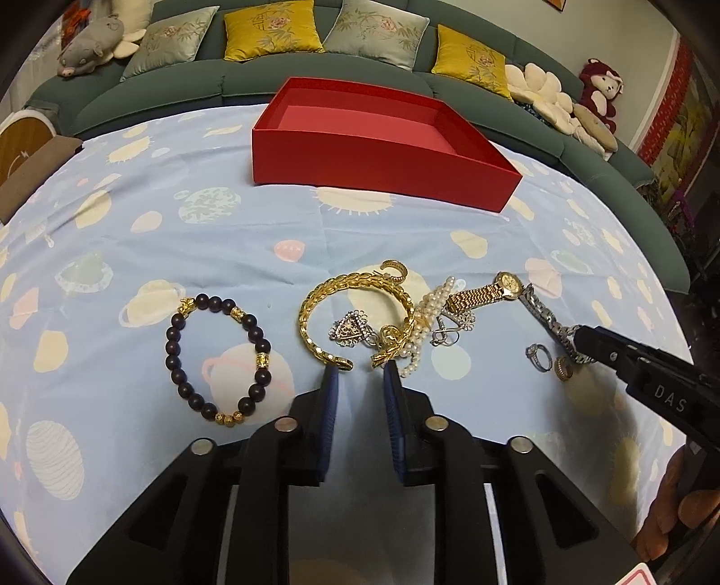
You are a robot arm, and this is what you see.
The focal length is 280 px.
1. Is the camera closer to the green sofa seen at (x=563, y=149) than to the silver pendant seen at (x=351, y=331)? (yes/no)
no
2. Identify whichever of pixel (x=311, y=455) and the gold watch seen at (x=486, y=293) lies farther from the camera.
the gold watch seen at (x=486, y=293)
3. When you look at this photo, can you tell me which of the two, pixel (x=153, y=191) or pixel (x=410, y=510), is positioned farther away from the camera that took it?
pixel (x=153, y=191)
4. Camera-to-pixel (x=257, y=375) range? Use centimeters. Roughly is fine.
around 12 centimeters
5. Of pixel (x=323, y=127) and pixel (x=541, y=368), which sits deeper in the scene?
pixel (x=323, y=127)
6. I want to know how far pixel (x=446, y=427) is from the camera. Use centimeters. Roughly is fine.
around 7 centimeters
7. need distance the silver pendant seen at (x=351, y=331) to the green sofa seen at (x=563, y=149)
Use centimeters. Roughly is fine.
around 138 centimeters
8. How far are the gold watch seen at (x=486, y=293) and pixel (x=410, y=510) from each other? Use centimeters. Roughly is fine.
around 14 centimeters
